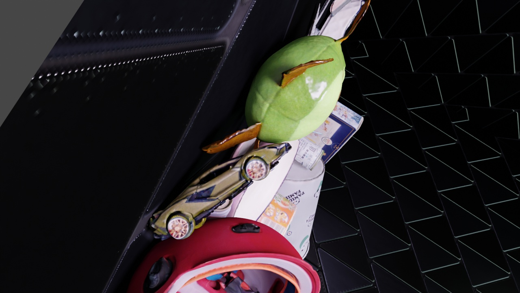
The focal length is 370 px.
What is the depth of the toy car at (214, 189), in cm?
36.6
